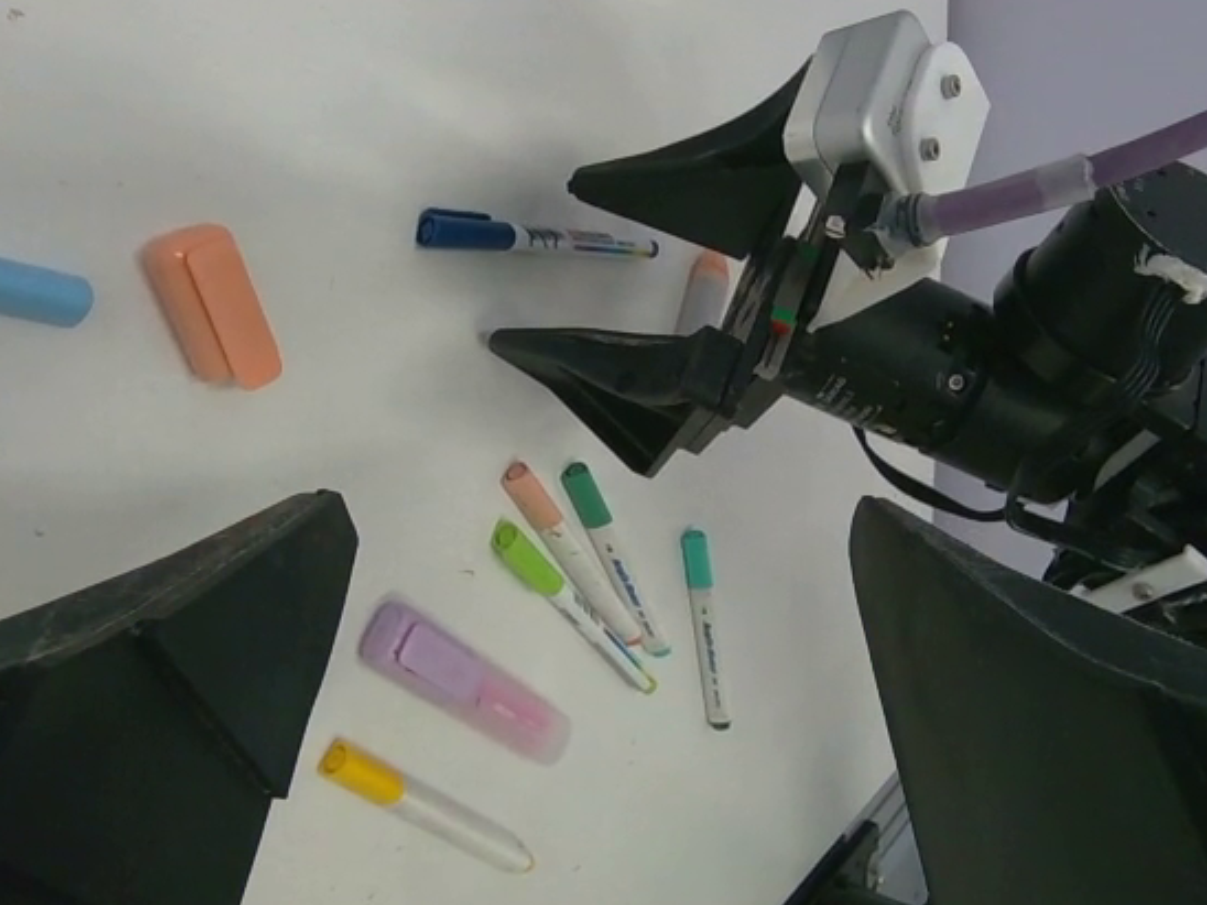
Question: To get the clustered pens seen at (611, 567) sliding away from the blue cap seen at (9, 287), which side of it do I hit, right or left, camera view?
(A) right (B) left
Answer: B

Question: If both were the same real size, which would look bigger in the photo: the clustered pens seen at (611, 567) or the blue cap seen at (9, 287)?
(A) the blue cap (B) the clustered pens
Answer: A

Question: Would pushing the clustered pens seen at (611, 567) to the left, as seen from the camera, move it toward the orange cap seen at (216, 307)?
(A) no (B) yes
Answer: B

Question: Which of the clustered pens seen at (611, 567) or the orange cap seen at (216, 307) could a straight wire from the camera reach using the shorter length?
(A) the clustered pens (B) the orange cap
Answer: B

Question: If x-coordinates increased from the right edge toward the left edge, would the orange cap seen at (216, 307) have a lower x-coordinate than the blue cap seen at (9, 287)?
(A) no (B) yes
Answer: B

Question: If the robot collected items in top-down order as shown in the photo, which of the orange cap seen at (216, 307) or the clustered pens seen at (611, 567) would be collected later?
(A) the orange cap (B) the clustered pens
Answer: B

